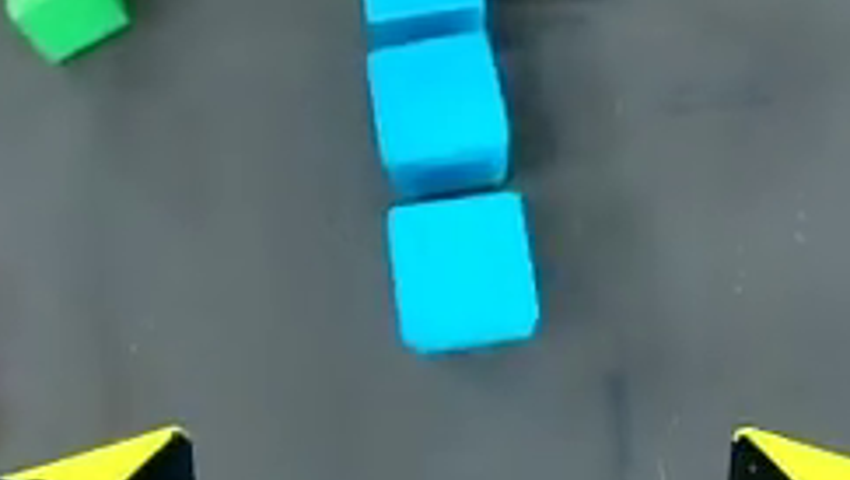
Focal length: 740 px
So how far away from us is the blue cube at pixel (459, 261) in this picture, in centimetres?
Estimated at 16 cm.
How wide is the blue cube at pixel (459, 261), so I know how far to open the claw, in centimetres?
Looks like 3 cm.
